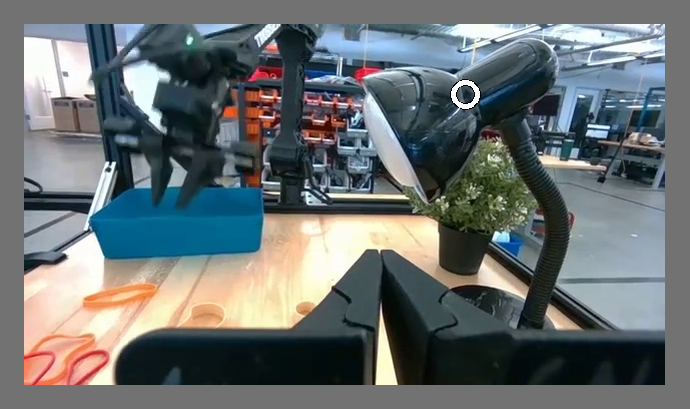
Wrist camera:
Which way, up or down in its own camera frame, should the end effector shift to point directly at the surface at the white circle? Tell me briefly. It has to go up to point at the surface at the white circle.
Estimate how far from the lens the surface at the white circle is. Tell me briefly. 26.9 cm from the camera.
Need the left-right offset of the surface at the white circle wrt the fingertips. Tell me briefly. 8.8 cm right, roughly.
